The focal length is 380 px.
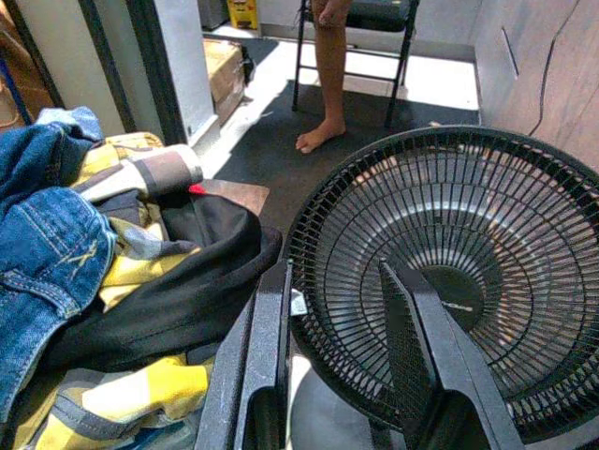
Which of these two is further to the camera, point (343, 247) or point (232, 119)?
point (232, 119)

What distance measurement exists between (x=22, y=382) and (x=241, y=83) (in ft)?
4.255

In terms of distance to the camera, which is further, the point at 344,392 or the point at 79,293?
the point at 344,392

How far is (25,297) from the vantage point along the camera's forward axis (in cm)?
21.1

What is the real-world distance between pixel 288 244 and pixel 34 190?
0.728ft

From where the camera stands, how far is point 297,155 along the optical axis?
119.8 cm

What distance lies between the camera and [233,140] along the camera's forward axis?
124.2 cm

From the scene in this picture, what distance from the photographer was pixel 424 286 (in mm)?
91

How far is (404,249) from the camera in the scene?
1.284ft

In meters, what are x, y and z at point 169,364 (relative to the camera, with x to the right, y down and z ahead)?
(-0.076, 0.083, 0.216)

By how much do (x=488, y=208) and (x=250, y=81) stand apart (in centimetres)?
119.0

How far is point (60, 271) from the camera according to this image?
226mm

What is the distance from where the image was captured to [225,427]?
0.208 feet

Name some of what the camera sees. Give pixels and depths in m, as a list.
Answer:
- black garment (179, 282): 0.238 m

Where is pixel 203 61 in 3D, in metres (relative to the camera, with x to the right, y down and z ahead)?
(-0.288, -0.457, 1.094)

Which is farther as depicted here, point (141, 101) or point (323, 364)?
point (141, 101)

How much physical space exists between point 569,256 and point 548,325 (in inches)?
2.71

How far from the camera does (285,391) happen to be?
0.071m
